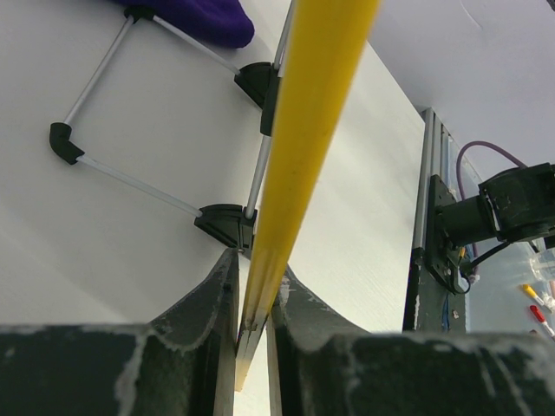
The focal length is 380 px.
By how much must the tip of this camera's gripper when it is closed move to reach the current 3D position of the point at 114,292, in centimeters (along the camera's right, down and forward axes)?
(-8.2, 2.8, 5.6)

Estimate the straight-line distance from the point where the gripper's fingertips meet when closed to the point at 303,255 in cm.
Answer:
18.9

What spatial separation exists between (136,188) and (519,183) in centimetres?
45.3

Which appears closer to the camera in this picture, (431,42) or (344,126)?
(344,126)

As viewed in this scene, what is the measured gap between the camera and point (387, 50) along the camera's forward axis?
0.720m

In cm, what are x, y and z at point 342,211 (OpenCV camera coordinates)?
(6.8, 0.3, 40.2)

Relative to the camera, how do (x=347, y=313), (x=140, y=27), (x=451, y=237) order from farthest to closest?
(x=451, y=237) > (x=347, y=313) > (x=140, y=27)

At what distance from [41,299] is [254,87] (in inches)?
9.96

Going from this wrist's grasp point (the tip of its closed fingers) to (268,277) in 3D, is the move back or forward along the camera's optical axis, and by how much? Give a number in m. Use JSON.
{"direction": "back", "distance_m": 0.072}

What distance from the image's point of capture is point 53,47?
0.231 meters

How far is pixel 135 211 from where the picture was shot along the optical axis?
0.231 metres

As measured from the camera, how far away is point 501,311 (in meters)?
0.644

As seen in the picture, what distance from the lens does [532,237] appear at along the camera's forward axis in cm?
47.4

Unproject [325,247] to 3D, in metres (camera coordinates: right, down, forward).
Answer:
(0.045, 0.038, 0.359)

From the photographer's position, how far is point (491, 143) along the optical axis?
0.785 metres

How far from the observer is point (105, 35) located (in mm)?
263

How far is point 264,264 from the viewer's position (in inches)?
2.86

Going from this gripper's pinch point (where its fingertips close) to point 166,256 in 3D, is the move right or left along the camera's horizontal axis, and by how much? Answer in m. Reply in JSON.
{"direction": "left", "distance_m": 0.061}

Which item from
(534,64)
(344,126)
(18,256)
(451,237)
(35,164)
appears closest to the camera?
(18,256)

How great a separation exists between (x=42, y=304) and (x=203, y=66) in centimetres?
23.4

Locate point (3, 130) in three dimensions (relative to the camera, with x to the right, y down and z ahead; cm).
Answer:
(-14.8, -4.2, 19.3)

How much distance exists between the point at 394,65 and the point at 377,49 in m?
0.044

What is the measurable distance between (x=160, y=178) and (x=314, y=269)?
0.519 feet

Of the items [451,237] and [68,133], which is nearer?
[68,133]

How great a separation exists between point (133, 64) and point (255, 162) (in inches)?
4.89

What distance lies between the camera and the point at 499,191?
48.4cm

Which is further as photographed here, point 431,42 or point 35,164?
point 431,42
